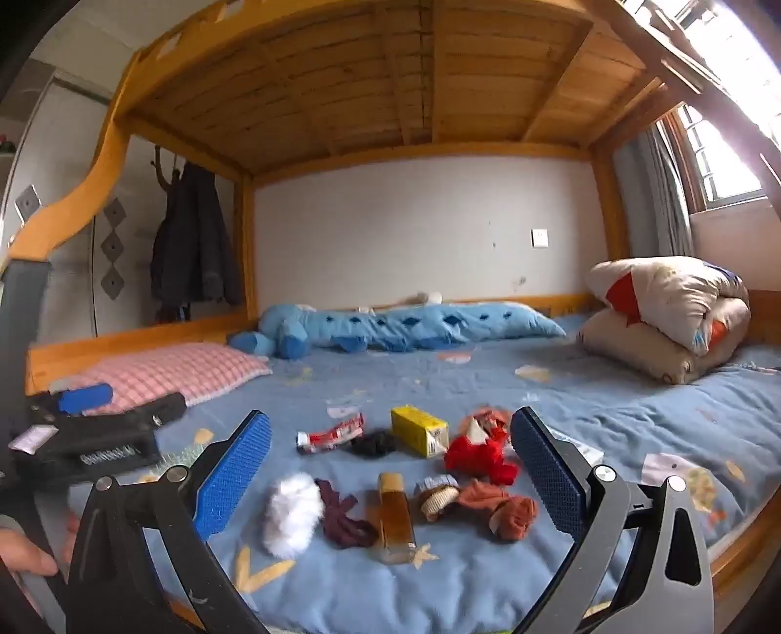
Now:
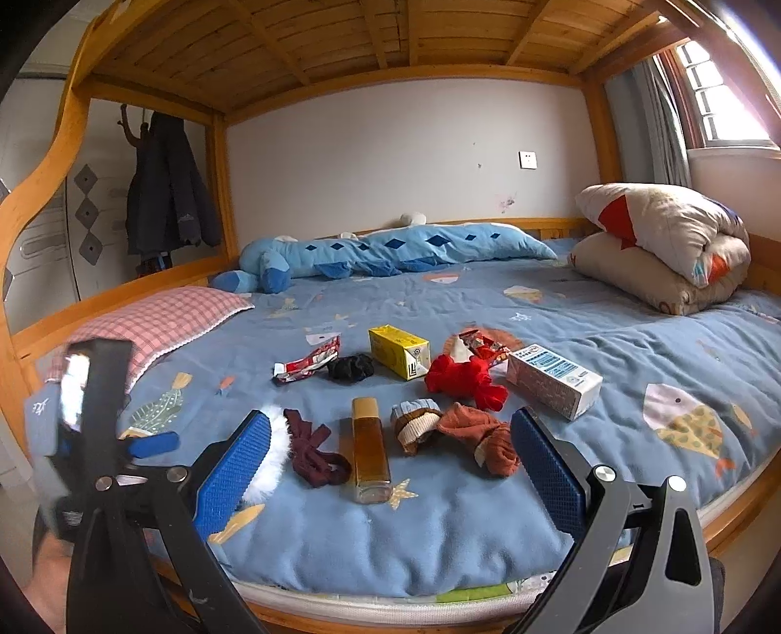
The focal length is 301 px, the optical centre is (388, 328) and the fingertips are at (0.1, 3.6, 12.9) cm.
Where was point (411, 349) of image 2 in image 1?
[432, 430]
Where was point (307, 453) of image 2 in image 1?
[339, 519]
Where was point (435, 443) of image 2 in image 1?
[454, 513]
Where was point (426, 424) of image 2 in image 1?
[447, 497]
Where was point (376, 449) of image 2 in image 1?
[402, 517]
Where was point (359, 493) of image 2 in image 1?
[386, 554]
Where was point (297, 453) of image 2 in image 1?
[327, 518]
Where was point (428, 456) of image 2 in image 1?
[447, 525]
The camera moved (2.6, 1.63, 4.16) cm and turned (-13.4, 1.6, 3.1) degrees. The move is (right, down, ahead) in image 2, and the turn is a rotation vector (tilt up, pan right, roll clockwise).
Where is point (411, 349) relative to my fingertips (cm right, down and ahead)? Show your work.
In image 1: (432, 430)
Lens distortion: too large to triangulate
Estimated depth: about 38.6 cm
Right of the camera = (x - centre x) * depth / focal length = (411 - 388) * 38.6 / 301 = 2.9 cm
Down from the camera = (y - centre y) * depth / focal length = (349 - 328) * 38.6 / 301 = 2.7 cm
From the fingertips = (right, down, depth) - fingertips = (2.9, 2.7, 38.6) - (0.1, 3.6, 12.9) = (2.8, -0.9, 25.7) cm
Between the fingers? no
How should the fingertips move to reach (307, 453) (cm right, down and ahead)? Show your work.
In image 1: (339, 519)
Lens distortion: noticeable, but triangulation still works here
With the camera's turn undone = (339, 519) rotated by (13.4, -1.6, -3.1) degrees = (344, 434)
Disparity in x = 344 - 307 = 37 px
Pixels from centre = 344 - 388 = -44 px
Depth = (focal length * move right - pixels from centre * move ahead) / disparity = (301 * 2.6 - (-44) * 4.16) / 37 = (782.6 - (-183.04)) / 37 = 965.64 / 37 = 26.1 cm
Right of the camera: about -7.7 cm
Down from the camera: about 11.9 cm
From the fingertips = (right, down, depth) - fingertips = (-7.7, 11.9, 26.1) - (0.1, 3.6, 12.9) = (-7.8, 8.3, 13.2) cm
Between the fingers? no
